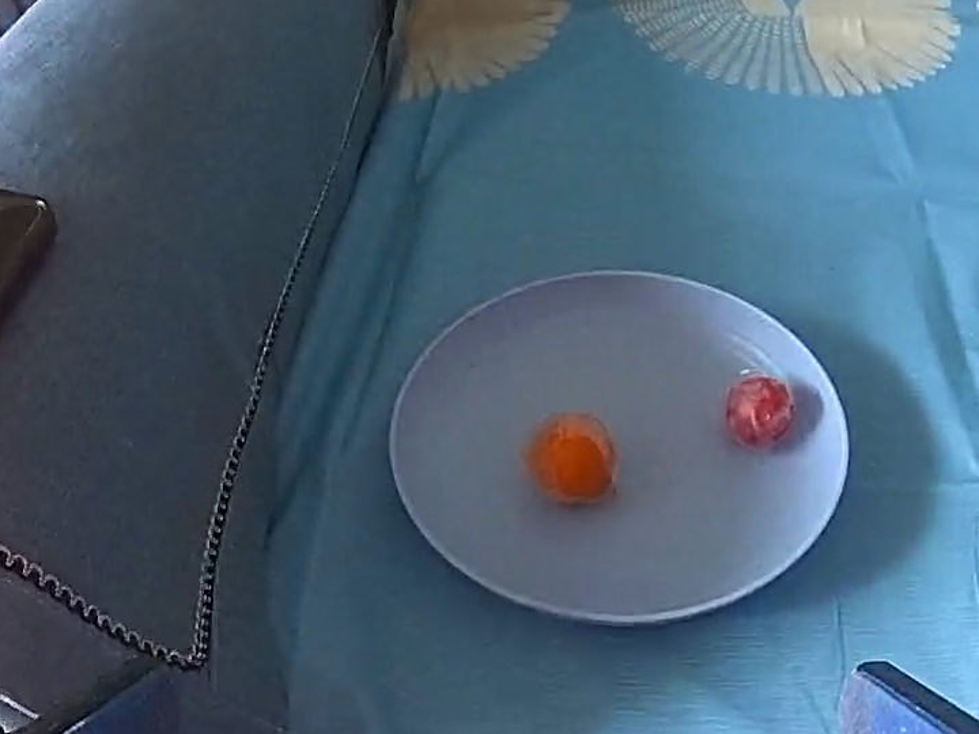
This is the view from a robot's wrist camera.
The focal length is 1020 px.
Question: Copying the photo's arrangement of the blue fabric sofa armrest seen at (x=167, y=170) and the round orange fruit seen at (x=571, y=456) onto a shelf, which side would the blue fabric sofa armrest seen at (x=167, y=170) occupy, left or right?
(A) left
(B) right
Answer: (A)

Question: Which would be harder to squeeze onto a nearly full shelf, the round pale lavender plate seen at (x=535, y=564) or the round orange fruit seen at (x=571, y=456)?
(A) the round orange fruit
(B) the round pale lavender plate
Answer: (B)

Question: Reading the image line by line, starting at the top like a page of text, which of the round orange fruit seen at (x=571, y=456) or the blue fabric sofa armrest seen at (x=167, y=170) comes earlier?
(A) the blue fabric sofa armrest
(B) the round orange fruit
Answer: (A)

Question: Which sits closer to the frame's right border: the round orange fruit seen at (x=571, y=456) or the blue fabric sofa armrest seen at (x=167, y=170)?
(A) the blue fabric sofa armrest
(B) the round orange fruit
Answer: (B)

